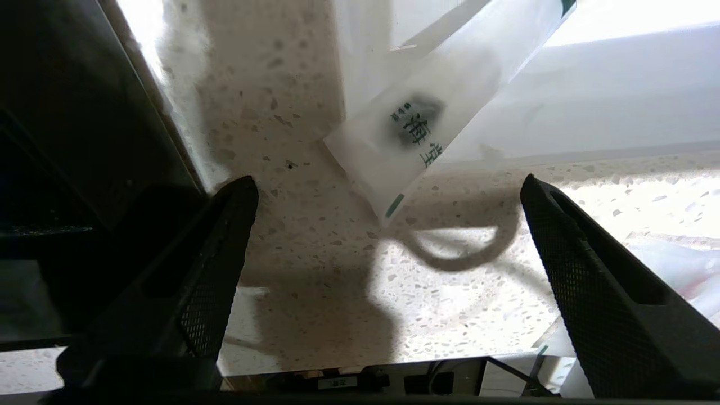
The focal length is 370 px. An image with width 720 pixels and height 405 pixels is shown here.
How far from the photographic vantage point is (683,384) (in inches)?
2.40

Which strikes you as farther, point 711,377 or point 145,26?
point 145,26

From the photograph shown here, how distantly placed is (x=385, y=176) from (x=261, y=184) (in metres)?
0.04

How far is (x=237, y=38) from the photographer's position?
0.10 metres

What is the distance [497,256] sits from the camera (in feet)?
0.51

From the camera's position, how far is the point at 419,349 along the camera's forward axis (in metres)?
0.21

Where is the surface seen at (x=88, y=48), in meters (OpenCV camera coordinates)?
(-0.059, -0.034, 0.079)

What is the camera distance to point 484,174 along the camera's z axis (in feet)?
0.44

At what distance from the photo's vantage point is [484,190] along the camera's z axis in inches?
5.26

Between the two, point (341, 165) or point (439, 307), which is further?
point (439, 307)

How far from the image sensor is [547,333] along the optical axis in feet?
0.65

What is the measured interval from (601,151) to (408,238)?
78 mm

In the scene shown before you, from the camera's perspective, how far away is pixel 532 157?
13.3 cm

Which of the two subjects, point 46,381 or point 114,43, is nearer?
point 114,43

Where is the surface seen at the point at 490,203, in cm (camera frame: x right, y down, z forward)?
(4.9, -0.1, 13.6)

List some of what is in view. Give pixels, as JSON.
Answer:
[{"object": "green band", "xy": [395, 206]}]

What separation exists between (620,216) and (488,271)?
0.06 m

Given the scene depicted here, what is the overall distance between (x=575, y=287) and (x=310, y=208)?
0.09 metres
